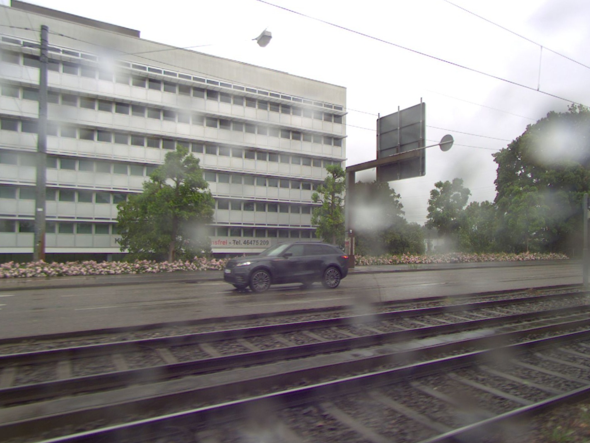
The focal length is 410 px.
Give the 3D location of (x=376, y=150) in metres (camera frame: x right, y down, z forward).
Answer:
(4.54, -3.79, 22.88)

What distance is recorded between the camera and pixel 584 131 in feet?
145

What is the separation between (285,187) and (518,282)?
44.2 m

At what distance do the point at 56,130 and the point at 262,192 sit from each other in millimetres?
25315

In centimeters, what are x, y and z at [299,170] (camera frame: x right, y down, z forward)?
(63, -718, 5964)

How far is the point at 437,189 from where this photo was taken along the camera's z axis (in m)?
34.3

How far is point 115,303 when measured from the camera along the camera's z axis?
10661 mm

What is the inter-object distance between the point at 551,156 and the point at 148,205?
46528 mm

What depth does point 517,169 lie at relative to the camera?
55031 mm

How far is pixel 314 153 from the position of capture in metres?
60.1

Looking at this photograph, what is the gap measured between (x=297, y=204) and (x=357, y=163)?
36.1 meters

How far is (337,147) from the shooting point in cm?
6310

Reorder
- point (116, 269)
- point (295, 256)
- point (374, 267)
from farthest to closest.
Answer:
point (374, 267), point (116, 269), point (295, 256)

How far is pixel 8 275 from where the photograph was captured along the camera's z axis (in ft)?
58.5

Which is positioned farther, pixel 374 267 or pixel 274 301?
pixel 374 267

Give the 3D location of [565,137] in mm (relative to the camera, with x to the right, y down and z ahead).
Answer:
(27999, -8294, 42306)

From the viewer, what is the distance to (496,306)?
10.6 meters

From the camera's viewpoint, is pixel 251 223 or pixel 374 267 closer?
pixel 374 267

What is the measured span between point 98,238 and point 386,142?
37.1m

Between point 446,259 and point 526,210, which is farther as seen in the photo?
point 526,210

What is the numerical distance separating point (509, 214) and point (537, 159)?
8948 mm

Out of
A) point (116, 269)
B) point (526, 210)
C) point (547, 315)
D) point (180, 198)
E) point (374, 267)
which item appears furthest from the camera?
point (526, 210)

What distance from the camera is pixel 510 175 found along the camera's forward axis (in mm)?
46704
